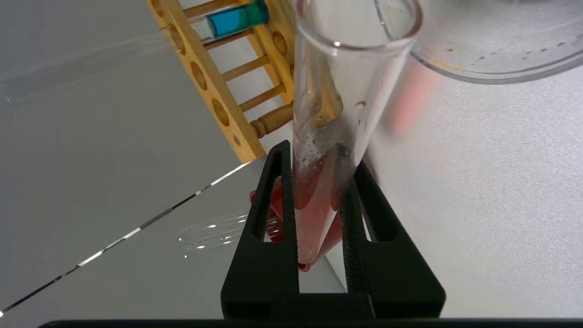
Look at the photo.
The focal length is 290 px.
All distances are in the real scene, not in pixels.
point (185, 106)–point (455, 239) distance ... 0.356 m
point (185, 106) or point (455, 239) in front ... Point (455, 239)
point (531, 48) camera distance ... 0.104 m
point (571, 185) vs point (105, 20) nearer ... Point (571, 185)
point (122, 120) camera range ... 0.378 m
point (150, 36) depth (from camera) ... 0.397 m
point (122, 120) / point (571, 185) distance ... 0.428 m
